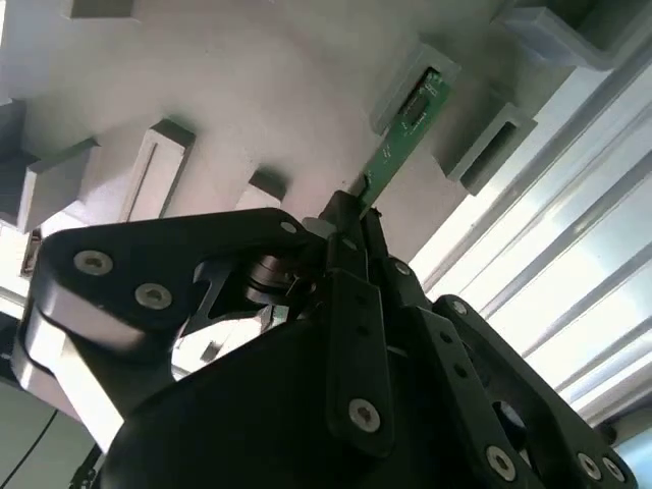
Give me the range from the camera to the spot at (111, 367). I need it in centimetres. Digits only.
7

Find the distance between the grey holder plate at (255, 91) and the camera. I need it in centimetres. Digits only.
17

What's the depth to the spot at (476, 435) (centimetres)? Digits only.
7

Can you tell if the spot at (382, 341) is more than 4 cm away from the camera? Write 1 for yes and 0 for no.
1

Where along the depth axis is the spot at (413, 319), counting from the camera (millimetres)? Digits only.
102

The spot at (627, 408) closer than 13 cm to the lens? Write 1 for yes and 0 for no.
0

